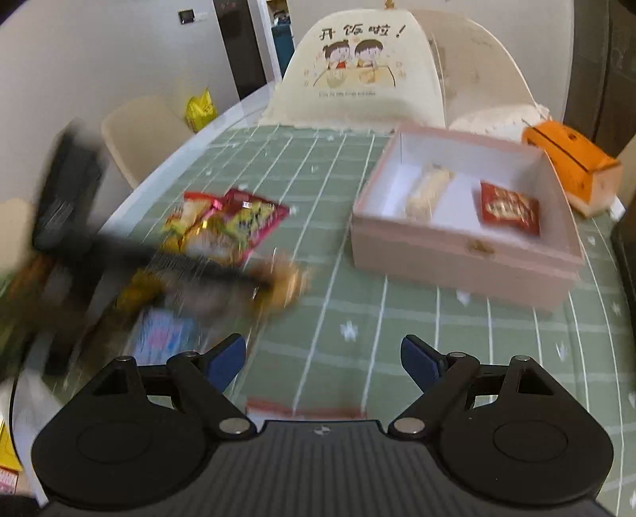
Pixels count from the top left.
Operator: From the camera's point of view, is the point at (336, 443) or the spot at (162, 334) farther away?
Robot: the spot at (162, 334)
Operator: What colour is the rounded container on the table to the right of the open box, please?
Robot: The container is orange.
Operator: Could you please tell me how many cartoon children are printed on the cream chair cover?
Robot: There are two cartoon children on the chair cover.
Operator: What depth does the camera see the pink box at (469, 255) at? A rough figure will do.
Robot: 20 centimetres
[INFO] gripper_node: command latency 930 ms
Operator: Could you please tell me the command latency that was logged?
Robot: 930 ms
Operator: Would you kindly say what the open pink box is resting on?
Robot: A checked tablecloth
